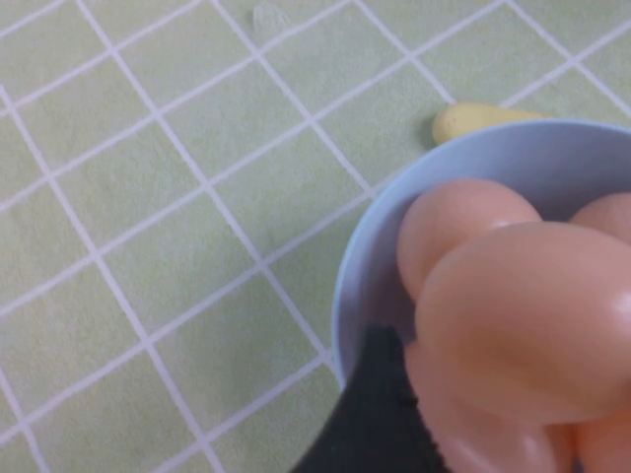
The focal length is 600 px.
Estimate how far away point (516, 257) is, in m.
0.13
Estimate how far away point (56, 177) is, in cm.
25.6
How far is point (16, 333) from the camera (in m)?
0.23
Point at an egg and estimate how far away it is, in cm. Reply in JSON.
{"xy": [460, 209], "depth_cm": 16.2}
